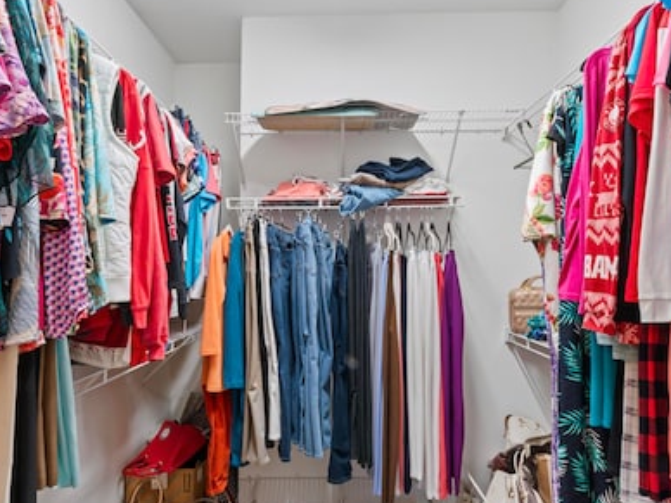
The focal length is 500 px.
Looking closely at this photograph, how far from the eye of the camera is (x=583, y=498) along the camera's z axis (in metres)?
1.13

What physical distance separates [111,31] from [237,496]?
215 cm

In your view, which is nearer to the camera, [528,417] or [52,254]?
[52,254]

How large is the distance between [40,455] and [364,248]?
134 cm

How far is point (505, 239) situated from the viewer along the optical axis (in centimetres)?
238

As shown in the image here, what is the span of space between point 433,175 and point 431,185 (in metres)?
0.19

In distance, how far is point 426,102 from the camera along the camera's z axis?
96.7 inches

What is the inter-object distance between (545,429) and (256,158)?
71.4 inches

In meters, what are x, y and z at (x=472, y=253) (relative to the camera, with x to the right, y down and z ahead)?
(0.65, 0.02, 2.37)

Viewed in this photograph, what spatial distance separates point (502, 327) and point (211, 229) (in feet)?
4.63

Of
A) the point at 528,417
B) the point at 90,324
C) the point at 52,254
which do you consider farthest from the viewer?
the point at 528,417

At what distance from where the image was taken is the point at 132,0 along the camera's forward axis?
238cm

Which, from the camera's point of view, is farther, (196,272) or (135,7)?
(135,7)

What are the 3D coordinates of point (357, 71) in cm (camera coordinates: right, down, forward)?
(10, -85, 247)

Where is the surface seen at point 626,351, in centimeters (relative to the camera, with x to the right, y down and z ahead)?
(58, 20, 99)

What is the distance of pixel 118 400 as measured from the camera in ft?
6.93

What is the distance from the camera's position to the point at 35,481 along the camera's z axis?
2.97 feet

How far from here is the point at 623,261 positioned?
94cm

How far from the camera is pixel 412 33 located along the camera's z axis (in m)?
2.48

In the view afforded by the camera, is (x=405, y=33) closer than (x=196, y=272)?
No

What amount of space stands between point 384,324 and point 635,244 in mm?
1169

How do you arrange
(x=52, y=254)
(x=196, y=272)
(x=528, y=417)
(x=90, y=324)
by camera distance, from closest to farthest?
(x=52, y=254)
(x=90, y=324)
(x=196, y=272)
(x=528, y=417)

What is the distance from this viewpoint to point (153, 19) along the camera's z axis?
254cm
